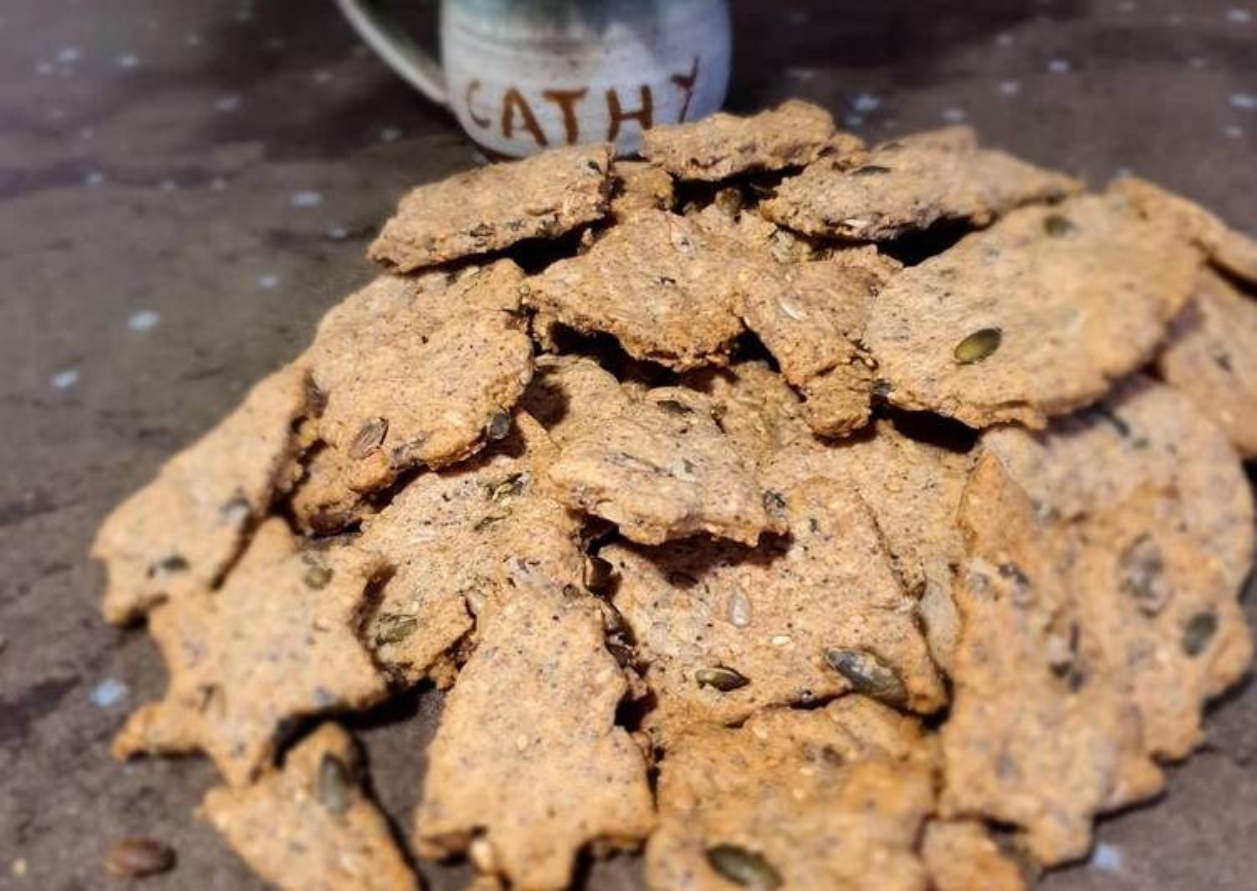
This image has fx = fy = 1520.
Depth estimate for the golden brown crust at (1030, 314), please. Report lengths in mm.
Roughly 297 mm
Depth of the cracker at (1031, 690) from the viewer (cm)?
Roughly 27.0 cm
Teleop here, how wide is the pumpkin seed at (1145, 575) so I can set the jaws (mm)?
Roughly 8 mm
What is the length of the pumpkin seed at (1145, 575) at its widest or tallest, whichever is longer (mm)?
Roughly 15 mm
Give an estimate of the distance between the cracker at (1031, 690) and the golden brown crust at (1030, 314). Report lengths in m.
Roughly 0.074 m
